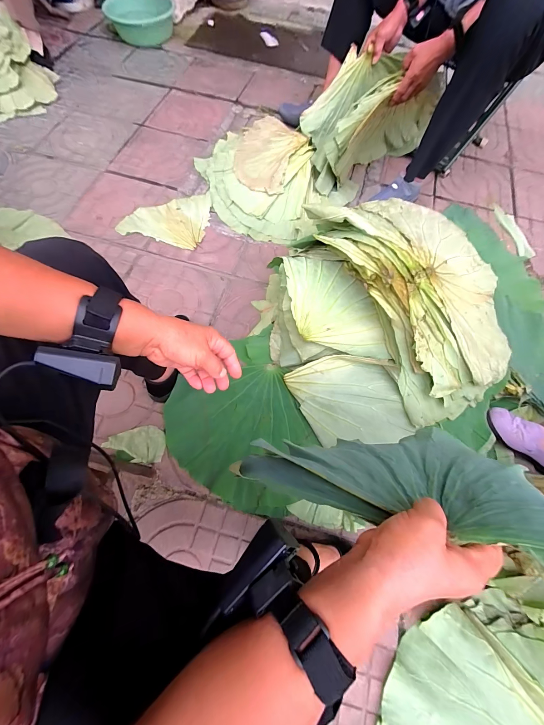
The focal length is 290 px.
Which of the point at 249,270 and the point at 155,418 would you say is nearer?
the point at 155,418

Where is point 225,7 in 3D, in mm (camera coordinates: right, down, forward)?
(-256, -1936, 1551)

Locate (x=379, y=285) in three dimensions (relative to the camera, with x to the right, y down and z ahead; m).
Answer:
(0.211, -0.150, 0.557)

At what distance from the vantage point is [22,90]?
3.691 feet

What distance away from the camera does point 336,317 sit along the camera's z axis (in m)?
0.66

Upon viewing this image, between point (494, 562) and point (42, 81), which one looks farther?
point (42, 81)

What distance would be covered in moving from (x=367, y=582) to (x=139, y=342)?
295 millimetres

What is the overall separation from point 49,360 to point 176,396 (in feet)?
1.56

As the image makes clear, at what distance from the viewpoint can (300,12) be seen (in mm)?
1587

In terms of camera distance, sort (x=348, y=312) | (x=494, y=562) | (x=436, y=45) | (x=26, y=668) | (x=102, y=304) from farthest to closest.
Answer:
(x=436, y=45) > (x=348, y=312) > (x=102, y=304) > (x=494, y=562) > (x=26, y=668)

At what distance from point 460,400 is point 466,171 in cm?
104.9

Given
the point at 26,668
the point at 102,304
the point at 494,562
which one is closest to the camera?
the point at 26,668

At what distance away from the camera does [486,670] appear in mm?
504

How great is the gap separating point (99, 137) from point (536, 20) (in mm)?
1324

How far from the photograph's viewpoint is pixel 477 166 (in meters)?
1.17

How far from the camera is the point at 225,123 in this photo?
1.19 meters

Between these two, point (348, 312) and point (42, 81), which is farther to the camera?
point (42, 81)

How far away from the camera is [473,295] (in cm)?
66.1

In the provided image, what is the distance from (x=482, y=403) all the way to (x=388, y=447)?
17.07 inches

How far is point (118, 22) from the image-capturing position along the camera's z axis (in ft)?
4.37

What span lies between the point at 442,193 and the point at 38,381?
4.547 ft

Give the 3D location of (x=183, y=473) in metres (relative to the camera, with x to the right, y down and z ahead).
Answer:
(-0.206, 0.259, 0.664)

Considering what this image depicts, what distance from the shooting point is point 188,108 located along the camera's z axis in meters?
1.23
